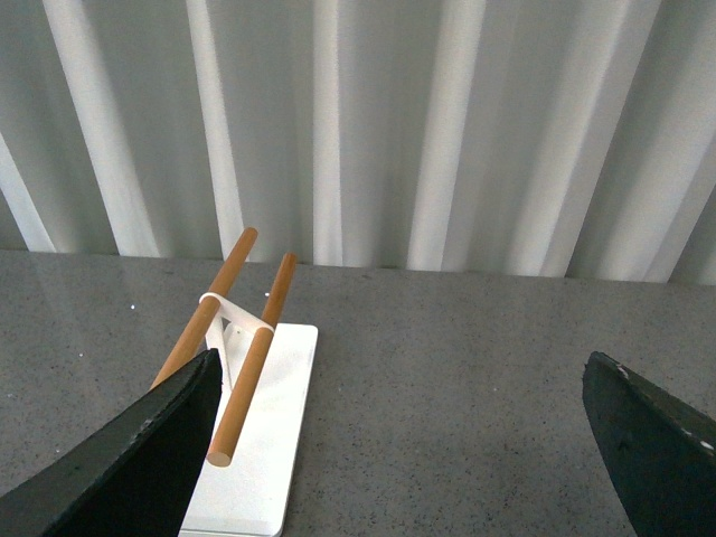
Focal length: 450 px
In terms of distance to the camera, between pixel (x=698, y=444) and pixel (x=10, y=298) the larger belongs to pixel (x=10, y=298).
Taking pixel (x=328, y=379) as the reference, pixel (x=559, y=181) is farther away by 0.116 meters.
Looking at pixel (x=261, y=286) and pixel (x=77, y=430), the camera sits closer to pixel (x=77, y=430).
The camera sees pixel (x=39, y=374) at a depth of 0.473 meters.
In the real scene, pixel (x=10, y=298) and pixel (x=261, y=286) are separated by 0.328 meters, point to point.
